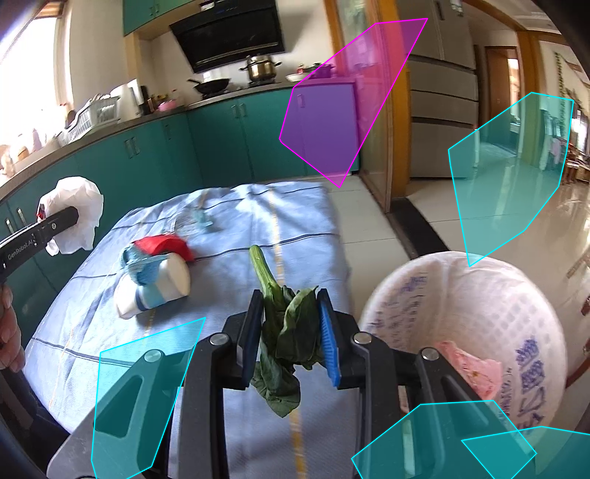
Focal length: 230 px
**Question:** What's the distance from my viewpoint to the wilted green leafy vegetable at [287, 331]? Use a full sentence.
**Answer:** From where the picture was taken, the wilted green leafy vegetable at [287, 331] is about 4 in away.

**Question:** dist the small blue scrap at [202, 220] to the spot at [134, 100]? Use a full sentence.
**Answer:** The spot at [134, 100] lies at a distance from the small blue scrap at [202, 220] of about 48 in.

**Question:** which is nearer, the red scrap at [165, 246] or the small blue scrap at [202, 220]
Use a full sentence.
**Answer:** Looking at the red scrap at [165, 246] and the small blue scrap at [202, 220], the camera sits closer to the red scrap.

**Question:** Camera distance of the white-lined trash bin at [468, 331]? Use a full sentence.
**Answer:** The distance between the camera and the white-lined trash bin at [468, 331] comes out to 11 in.

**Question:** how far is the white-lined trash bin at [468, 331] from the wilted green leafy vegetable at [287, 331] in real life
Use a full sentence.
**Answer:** The actual distance between the wilted green leafy vegetable at [287, 331] and the white-lined trash bin at [468, 331] is close to 14 in.

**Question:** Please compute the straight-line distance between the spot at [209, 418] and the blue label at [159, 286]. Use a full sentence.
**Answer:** The Euclidean distance from the spot at [209, 418] to the blue label at [159, 286] measures 8 in.

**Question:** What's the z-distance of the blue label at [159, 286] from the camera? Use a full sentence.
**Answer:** The distance from the camera to the blue label at [159, 286] is 8 in.

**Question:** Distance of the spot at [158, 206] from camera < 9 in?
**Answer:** no

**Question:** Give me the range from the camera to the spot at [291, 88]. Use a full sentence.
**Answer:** Along the camera's viewing axis, the spot at [291, 88] is 54 in out.

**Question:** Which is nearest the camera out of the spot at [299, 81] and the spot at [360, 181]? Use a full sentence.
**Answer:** Of the spot at [299, 81] and the spot at [360, 181], nearest the camera position is the spot at [299, 81].

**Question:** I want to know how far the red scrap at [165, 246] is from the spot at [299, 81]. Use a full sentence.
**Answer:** As the crow flies, the red scrap at [165, 246] to the spot at [299, 81] is 63 in.

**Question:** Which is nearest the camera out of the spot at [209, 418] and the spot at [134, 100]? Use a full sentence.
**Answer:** Checking the spot at [209, 418] against the spot at [134, 100], the one with less depth is the spot at [209, 418].

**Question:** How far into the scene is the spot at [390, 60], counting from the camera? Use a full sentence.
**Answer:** In this image, the depth of the spot at [390, 60] is roughly 33 in.

